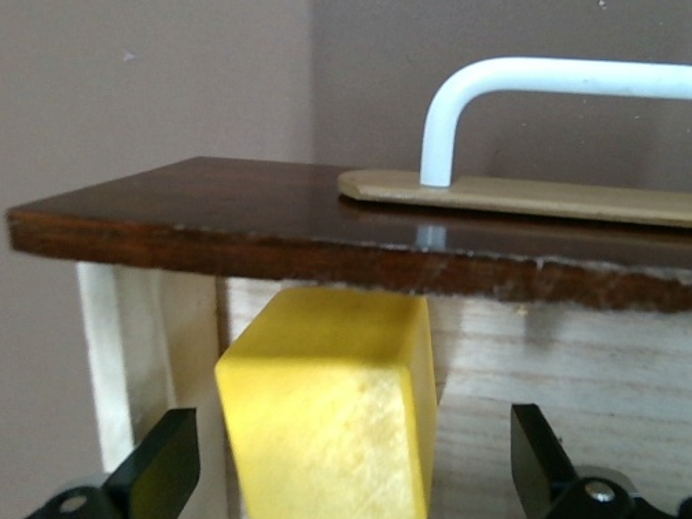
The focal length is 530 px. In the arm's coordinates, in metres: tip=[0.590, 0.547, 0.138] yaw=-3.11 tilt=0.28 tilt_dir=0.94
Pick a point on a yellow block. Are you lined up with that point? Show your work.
Yellow block: at (331, 405)
Going straight down, the gripper lands at: (355, 415)
Gap right in the picture ≈ 0.003 m
Gap up in the picture ≈ 0.028 m
Picture right, in the arm's axes = (cos(yaw), sin(yaw)) = (cos(-3.11), sin(-3.11)) = (-1.000, -0.032)
Picture up, in the arm's axes = (-sin(yaw), cos(yaw)) = (0.032, -1.000)
Move = gap right · picture right + gap up · picture up = 0.003 · (-1.000, -0.032) + 0.028 · (0.032, -1.000) = (-0.002, -0.028) m
Goal = tip + move = (0.590, 0.547) + (-0.002, -0.028) = (0.588, 0.519) m
Length of the move = √((-0.002)² + (-0.028)²) = 0.028 m
Lined up (within 0.02 m)? 0.028 ≥ 0.02, so no
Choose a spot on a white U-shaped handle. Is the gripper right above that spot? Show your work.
White U-shaped handle: at (607, 89)
Going straight down, the gripper lands at: (355, 415)
Gap right in the picture ≈ 0.062 m
Gap up in the picture ≈ 0.099 m
Picture right, in the arm's axes = (cos(yaw), sin(yaw)) = (cos(-3.11), sin(-3.11)) = (-1.000, -0.032)
Picture up, in the arm's axes = (-sin(yaw), cos(yaw)) = (0.032, -1.000)
Move = gap right · picture right + gap up · picture up = 0.062 · (-1.000, -0.032) + 0.099 · (0.032, -1.000) = (-0.059, -0.101) m
Goal = tip + move = (0.590, 0.547) + (-0.059, -0.101) = (0.531, 0.446) m
Length of the move = √((-0.059)² + (-0.101)²) = 0.117 m
Lined up (within 0.02 m)? 0.117 ≥ 0.02, so no
